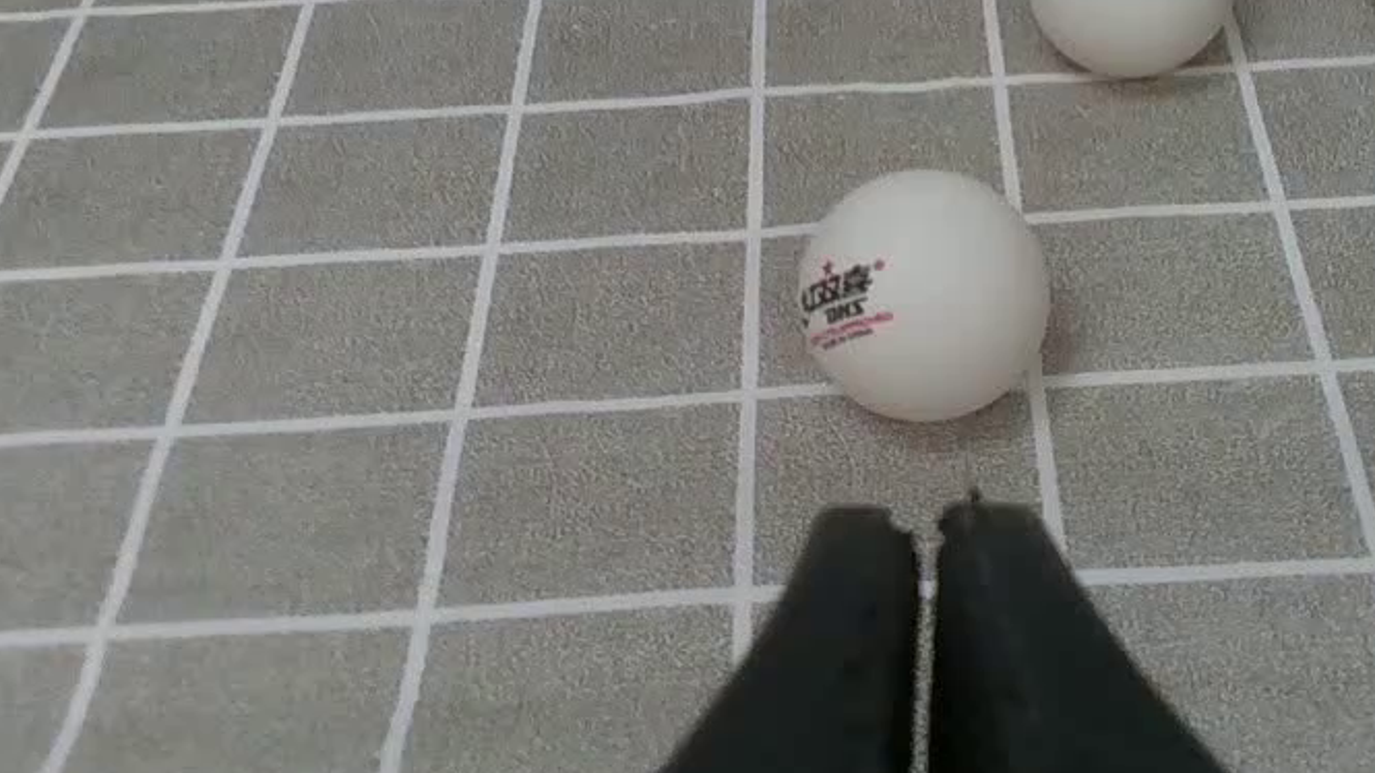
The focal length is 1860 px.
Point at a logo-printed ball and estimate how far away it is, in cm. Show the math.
Position in the image: (925, 292)
Endpoints: (811, 240), (1036, 352)
Apparent size = √((1036 − 811)² + (352 − 240)²) = 251 px
Actual size ≈ 3.9 cm
Distance = focal length × actual size / apparent size = 1860 × 3.9 / 251 = 28.9 cm
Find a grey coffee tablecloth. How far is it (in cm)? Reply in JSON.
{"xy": [172, 195], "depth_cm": 34.0}
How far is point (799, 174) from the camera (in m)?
0.339
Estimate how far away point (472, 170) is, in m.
0.343
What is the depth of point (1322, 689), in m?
0.261
